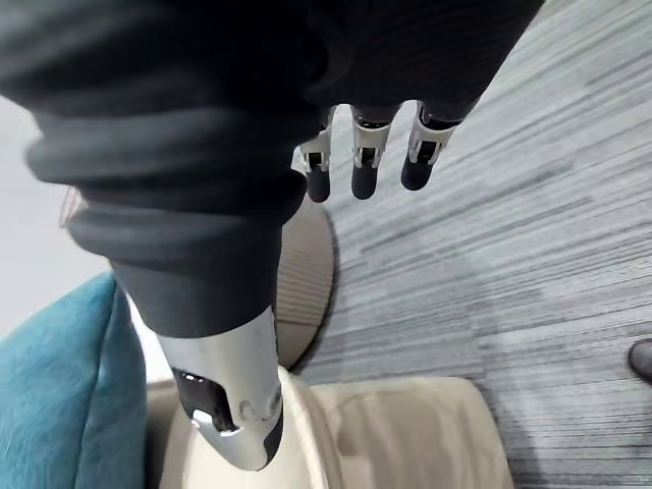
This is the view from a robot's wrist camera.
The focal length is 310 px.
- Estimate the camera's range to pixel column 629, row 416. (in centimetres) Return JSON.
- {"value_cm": 39.4}
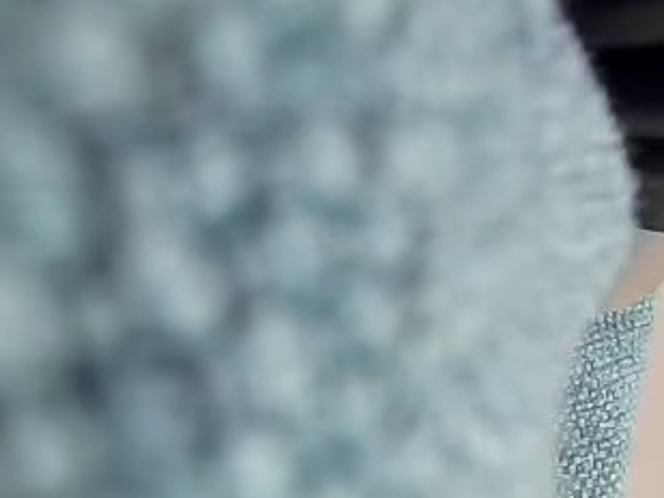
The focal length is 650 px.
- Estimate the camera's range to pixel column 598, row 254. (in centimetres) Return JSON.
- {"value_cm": 7.8}
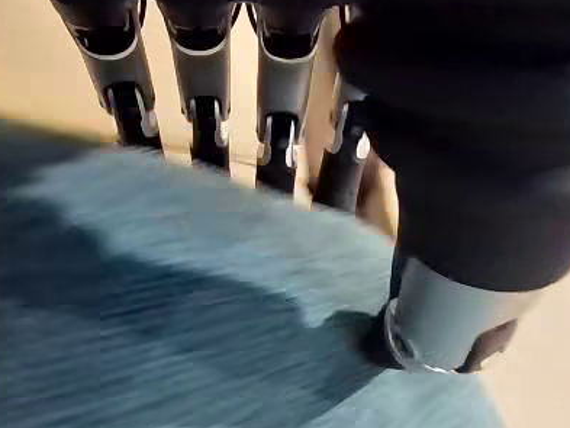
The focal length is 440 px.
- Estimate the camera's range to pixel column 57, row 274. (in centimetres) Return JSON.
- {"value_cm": 9.5}
